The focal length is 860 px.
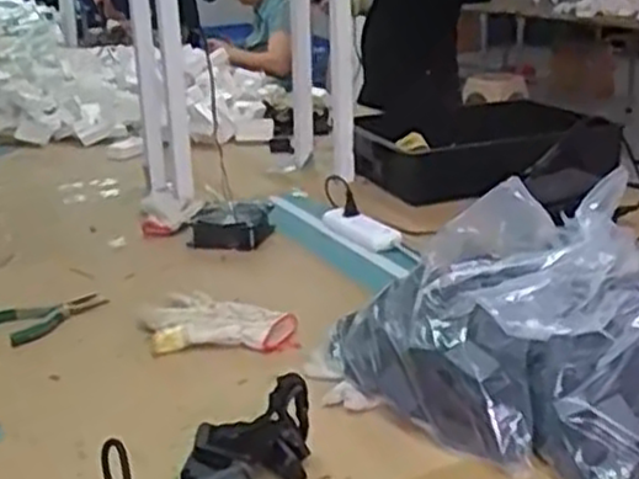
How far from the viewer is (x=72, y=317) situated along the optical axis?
1.113 metres

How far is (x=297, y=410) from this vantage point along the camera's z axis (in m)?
0.793

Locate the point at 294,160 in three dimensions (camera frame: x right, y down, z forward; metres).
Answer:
(-0.053, -0.170, 1.852)

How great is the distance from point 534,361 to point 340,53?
1053 millimetres

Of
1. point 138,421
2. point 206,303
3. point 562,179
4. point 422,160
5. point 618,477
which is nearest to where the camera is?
point 618,477

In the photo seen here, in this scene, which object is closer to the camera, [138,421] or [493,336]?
[493,336]

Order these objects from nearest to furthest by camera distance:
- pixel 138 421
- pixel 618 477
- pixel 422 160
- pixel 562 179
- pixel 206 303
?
pixel 618 477 → pixel 138 421 → pixel 206 303 → pixel 562 179 → pixel 422 160

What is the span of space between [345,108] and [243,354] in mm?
775

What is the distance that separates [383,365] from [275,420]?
0.474ft

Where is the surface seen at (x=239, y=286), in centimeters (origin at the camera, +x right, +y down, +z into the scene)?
(-11.8, 6.9, 127.2)

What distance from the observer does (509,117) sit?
2060 mm

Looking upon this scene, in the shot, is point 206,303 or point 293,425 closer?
point 293,425

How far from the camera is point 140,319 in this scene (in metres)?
1.081

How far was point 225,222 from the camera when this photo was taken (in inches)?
54.17

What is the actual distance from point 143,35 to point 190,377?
38.34 inches

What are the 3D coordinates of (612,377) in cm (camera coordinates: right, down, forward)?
(26.6, 12.5, 77.6)

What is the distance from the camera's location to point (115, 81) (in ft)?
7.610

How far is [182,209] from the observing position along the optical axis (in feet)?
4.906

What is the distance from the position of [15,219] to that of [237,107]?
2.438 feet

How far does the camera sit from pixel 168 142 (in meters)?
1.876

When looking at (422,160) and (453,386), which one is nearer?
(453,386)

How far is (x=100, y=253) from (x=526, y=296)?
0.808 meters

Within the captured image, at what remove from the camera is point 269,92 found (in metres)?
2.505
